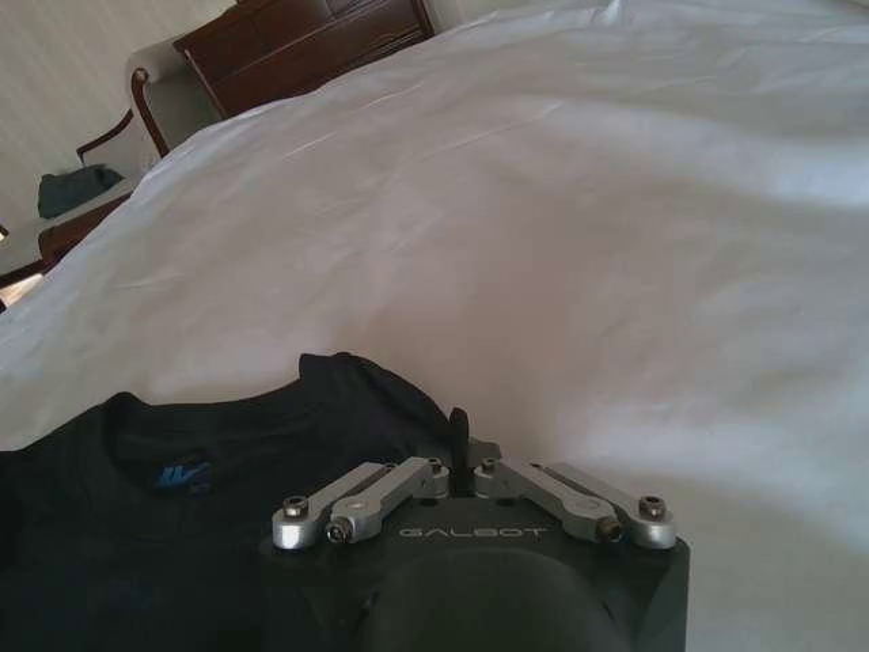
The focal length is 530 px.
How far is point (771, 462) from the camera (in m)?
0.176
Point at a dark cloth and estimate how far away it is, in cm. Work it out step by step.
Position in the image: (61, 190)
Opposite edges: (38, 201), (109, 168)
Apparent size = √((109 - 38)² + (201 - 168)²) = 78 px
Physical size ≈ 43.9 cm
Distance = focal length · physical size / apparent size = 530 · 43.9 / 78 = 298.3 cm
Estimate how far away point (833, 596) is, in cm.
14.4
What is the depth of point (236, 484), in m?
0.272
